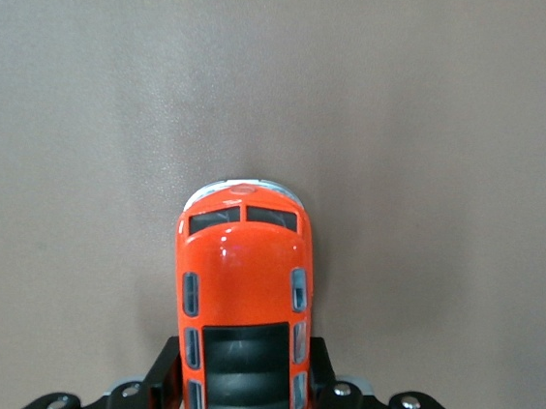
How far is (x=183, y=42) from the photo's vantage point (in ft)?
0.513

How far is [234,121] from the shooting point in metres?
0.160

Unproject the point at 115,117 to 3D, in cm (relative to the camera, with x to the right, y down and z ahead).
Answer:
(-6.6, -3.7, 15.8)

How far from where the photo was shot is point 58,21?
153 mm

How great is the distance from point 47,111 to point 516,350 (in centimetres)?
23.7

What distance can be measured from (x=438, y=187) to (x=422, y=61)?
0.179ft

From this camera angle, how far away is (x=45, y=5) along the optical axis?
152 mm

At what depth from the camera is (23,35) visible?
15.3cm

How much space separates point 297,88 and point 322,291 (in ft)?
0.296

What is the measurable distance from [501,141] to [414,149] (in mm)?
39

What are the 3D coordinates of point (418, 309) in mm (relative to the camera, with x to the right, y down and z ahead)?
(67, 49, 172)

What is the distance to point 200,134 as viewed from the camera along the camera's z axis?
160 mm

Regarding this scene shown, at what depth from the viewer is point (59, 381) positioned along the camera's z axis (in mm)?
167

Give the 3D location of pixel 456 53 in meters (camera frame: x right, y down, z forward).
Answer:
(0.078, -0.065, 0.162)

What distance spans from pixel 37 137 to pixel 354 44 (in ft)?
0.458

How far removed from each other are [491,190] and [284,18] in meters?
0.118

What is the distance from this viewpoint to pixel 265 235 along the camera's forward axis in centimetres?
11.4

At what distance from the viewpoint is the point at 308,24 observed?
15.8 centimetres
